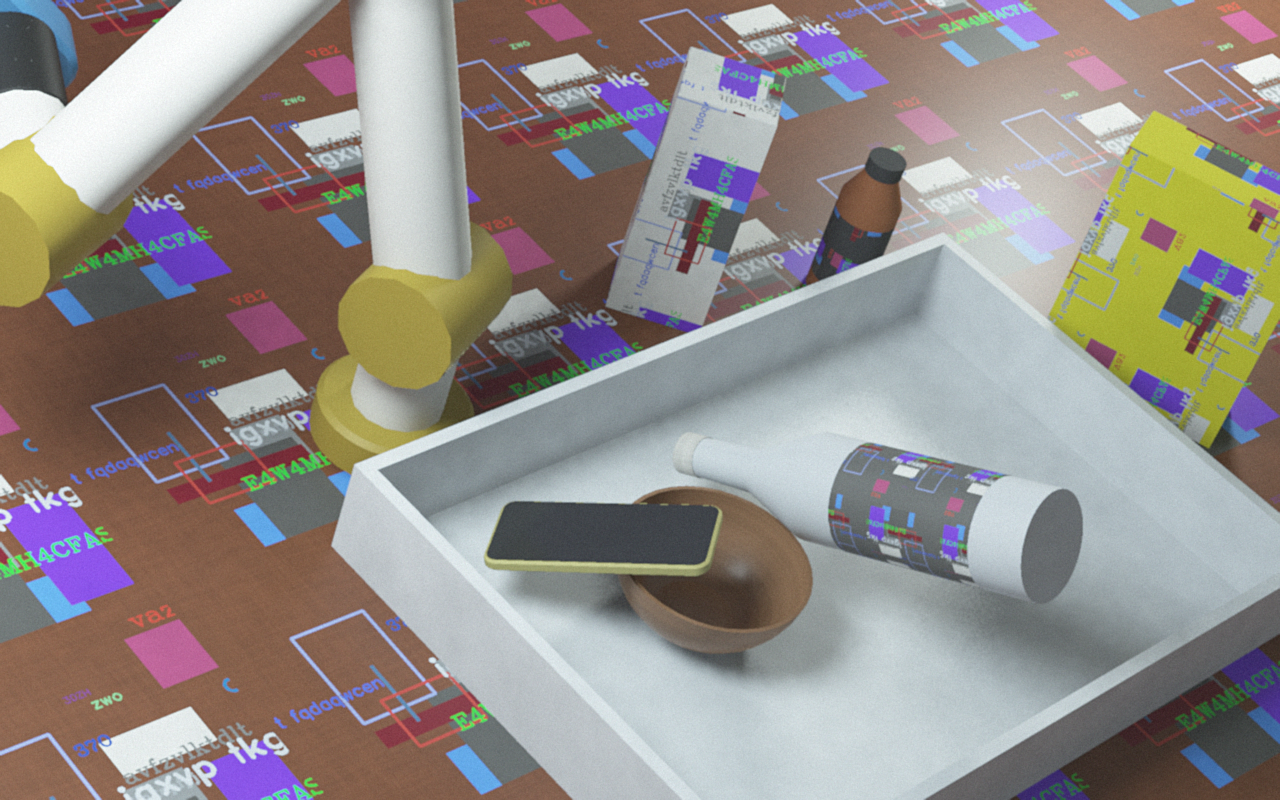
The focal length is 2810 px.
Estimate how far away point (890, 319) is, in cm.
221.8
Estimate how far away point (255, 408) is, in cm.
194.8
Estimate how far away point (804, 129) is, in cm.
240.4
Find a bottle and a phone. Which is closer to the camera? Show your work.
Bottle: at (861, 217), depth ~ 216.9 cm
Phone: at (604, 538), depth ~ 184.6 cm
Comparison: 184.6 < 216.9
Closer to the camera: phone
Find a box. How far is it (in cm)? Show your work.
Pixel: (696, 190)
Edges: (653, 320), (741, 63)
Span in pixels = sqrt((741 - 653)**2 + (320 - 63)**2) = 272 px
Physical span ~ 21.3 cm
Distance from the camera = focal length * physical span / span in pixels = 2810 * 21.3 / 272 = 220.0 cm
